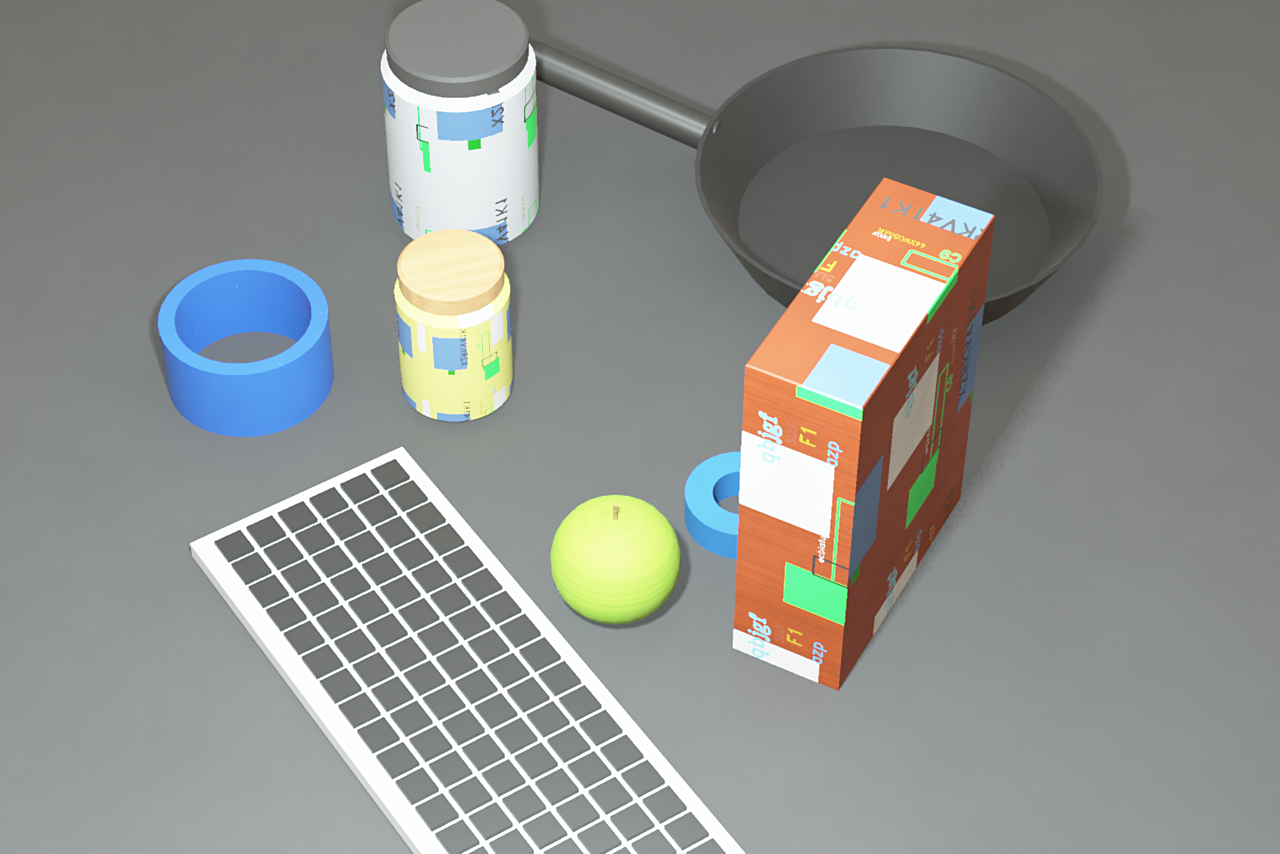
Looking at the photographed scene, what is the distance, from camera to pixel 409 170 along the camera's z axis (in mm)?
1668

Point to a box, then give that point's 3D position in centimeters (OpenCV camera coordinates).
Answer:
(858, 430), at (10.2, 0.2, 133.8)

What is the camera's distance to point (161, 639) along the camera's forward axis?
1.496 meters

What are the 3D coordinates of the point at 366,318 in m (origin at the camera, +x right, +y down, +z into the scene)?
(-0.158, -0.063, 1.667)

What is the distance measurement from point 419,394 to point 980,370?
0.320 metres

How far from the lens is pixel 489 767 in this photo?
142.0 centimetres

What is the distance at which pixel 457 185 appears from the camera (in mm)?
1662

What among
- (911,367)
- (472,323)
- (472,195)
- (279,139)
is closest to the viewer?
(911,367)

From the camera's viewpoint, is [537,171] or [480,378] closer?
[480,378]

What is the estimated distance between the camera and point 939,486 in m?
1.515

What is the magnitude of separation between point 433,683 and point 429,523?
11.0cm

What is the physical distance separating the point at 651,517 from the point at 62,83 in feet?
1.859

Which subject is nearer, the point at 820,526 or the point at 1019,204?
the point at 820,526

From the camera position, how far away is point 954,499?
1557 millimetres

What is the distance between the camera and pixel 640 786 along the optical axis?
1409mm

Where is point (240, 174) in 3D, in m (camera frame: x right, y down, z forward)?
(-0.244, -0.154, 1.756)

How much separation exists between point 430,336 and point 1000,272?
35.5 centimetres

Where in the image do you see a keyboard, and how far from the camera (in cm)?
[445, 677], 146.1 cm

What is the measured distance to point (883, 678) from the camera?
148.0 cm
